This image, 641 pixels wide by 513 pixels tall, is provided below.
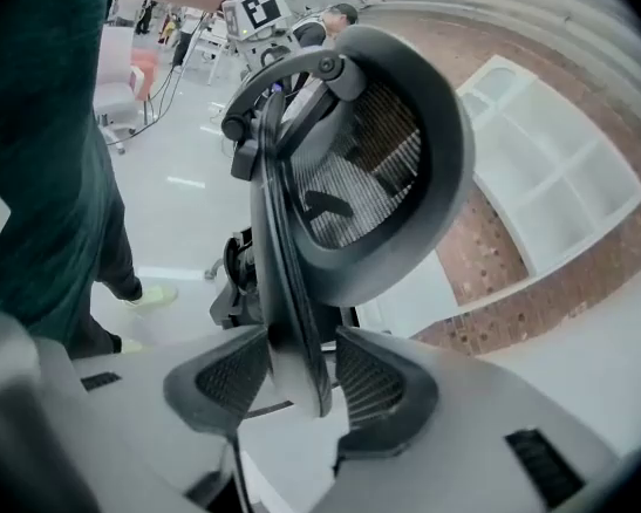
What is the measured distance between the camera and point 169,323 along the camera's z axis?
746 mm

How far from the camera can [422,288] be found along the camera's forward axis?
821 millimetres

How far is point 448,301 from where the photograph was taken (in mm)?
896

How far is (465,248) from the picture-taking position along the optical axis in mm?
925

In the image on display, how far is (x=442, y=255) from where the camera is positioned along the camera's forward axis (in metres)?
1.041

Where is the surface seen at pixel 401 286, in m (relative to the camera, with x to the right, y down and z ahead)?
(0.364, 0.137, 0.767)

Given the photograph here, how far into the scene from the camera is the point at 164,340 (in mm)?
701

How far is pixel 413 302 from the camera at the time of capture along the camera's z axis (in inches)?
29.39

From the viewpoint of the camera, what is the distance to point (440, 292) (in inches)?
35.21

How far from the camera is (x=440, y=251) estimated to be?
1.054m
